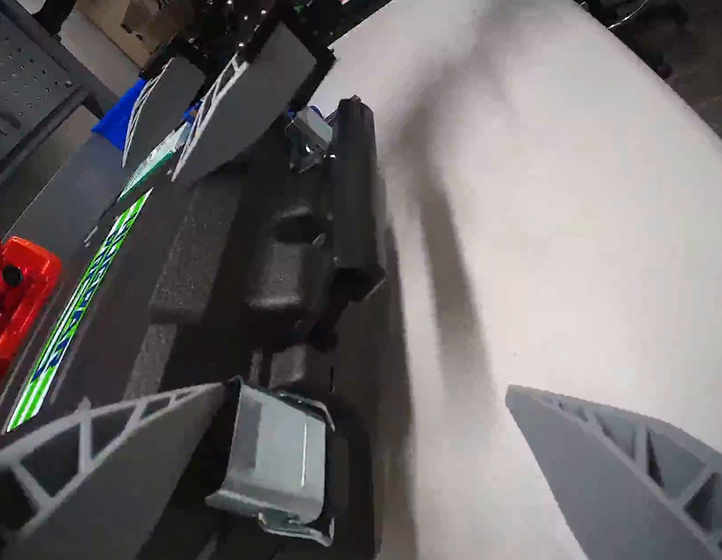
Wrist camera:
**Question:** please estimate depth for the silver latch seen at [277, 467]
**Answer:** The z-distance from the camera to the silver latch seen at [277, 467] is 117mm.

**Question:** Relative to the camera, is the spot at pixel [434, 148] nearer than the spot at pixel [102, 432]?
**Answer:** nope

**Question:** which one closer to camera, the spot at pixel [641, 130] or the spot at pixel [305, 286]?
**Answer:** Comparing how far the spot at pixel [641, 130] and the spot at pixel [305, 286] are from the camera, the nearer is the spot at pixel [305, 286].

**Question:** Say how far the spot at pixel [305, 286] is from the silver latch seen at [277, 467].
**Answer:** The straight-line distance between the spot at pixel [305, 286] and the silver latch seen at [277, 467] is 62mm.

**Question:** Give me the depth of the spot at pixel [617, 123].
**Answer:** The depth of the spot at pixel [617, 123] is 217mm.

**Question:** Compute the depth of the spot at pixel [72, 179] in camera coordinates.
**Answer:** The spot at pixel [72, 179] appears at a camera distance of 559mm.

